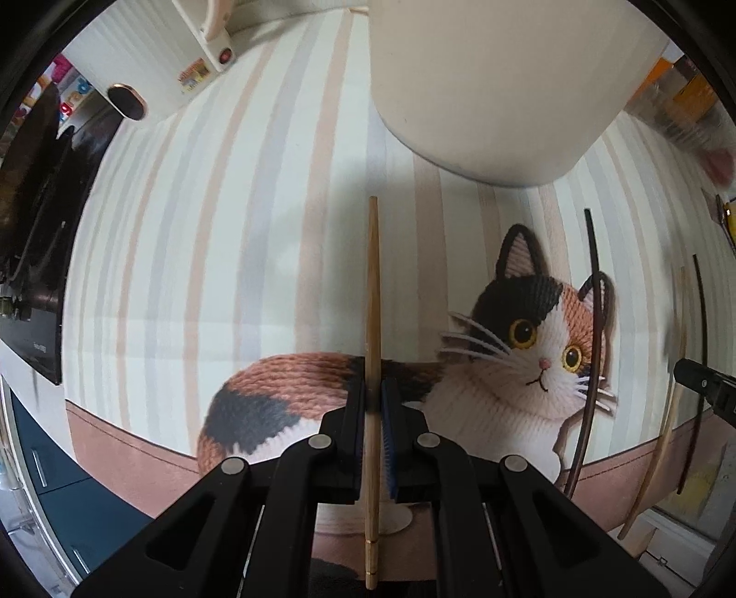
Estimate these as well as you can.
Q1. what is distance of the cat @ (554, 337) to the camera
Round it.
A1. 0.14 metres

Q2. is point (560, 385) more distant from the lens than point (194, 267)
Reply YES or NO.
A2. NO

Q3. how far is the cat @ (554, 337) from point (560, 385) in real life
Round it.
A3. 0.03 metres

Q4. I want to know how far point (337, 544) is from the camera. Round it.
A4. 0.13 metres

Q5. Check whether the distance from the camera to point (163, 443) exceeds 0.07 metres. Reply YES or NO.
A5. YES

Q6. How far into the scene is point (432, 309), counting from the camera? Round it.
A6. 0.14 metres

